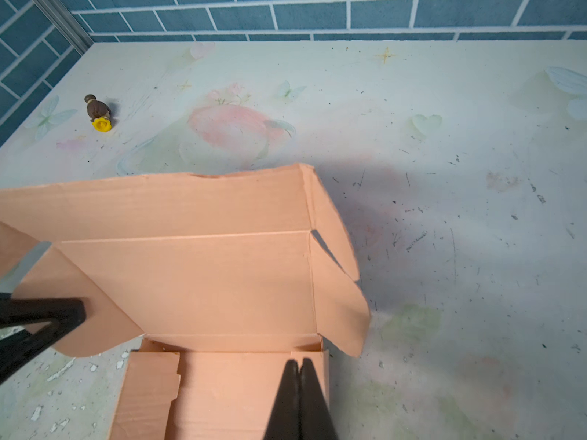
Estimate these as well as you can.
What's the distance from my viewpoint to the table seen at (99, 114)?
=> 42.0 cm
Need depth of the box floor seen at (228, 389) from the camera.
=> 20.0 cm
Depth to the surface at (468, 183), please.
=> 26.1 cm
